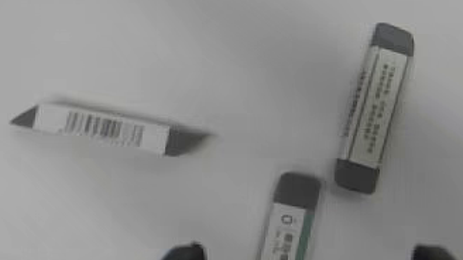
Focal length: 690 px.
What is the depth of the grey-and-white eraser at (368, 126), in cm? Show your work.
True size ~ 6.5 cm
Endpoints: (351, 188), (396, 28)
Apparent size = sqrt((396 - 351)**2 + (188 - 28)**2) = 166 px
Depth = focal length * true size / apparent size = 690 * 6.5 / 166 = 27.0 cm
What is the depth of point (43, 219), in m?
0.247
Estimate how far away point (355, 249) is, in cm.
26.4
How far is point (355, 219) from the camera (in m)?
0.264
